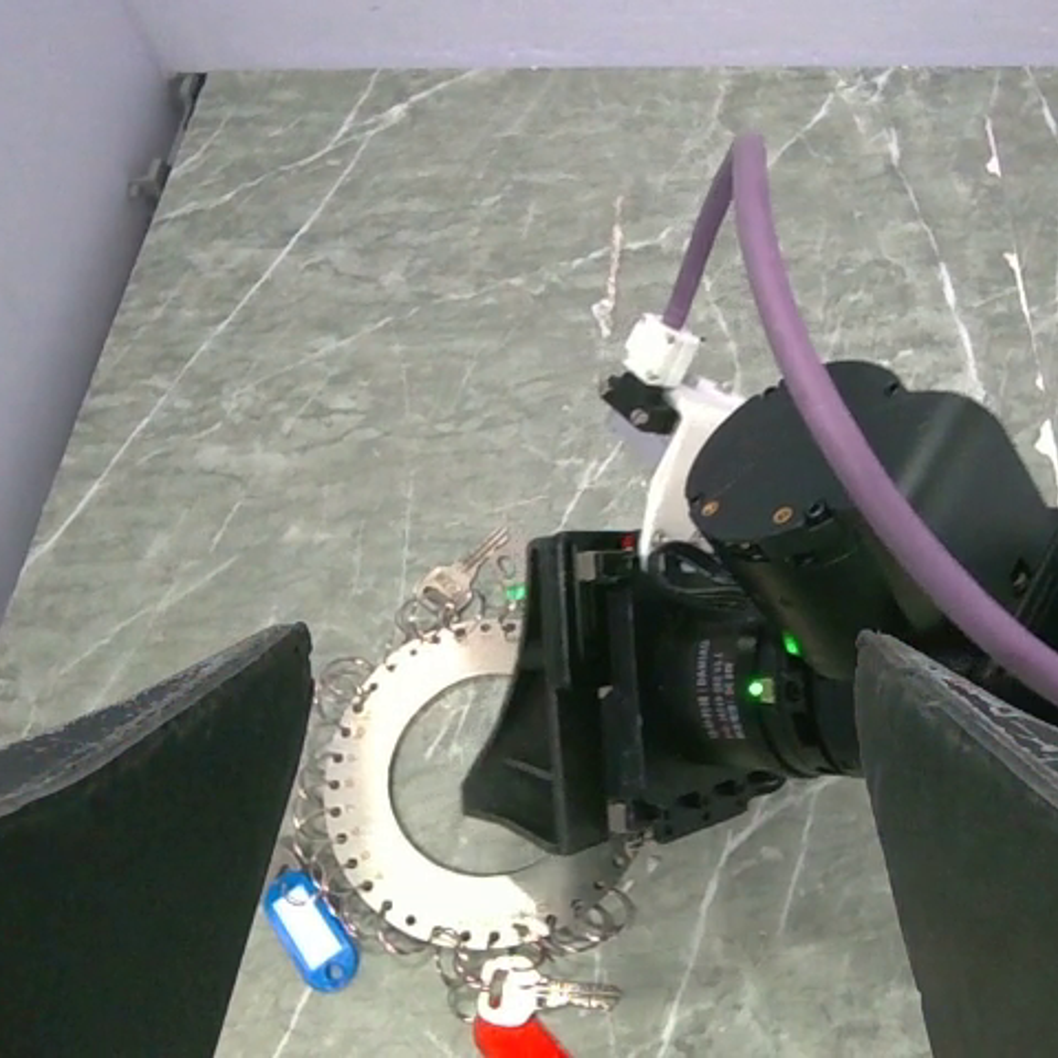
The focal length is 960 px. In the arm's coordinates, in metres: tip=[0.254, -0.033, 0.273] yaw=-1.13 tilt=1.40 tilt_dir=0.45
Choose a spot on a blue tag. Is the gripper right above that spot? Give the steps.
Blue tag: at (314, 935)
Spot straight below the gripper: (612, 903)
Offset right in the image ≈ -0.117 m
Offset up in the image ≈ -0.013 m
Image right, in the arm's axes = (cos(yaw), sin(yaw)) = (cos(-1.13), sin(-1.13)) = (0.427, -0.904)
Image up, in the arm's axes = (-sin(yaw), cos(yaw)) = (0.904, 0.427)
Move = offset right · image right + offset up · image up = -0.117 · (0.427, -0.904) + (-0.013) · (0.904, 0.427) = (-0.062, 0.100) m
New position = tip + move = (0.254, -0.033) + (-0.062, 0.100) = (0.192, 0.067) m
Distance to move = √((-0.062)² + 0.100²) = 0.118 m
Lined up (within 0.02 m)? 0.118 ≥ 0.02, so no
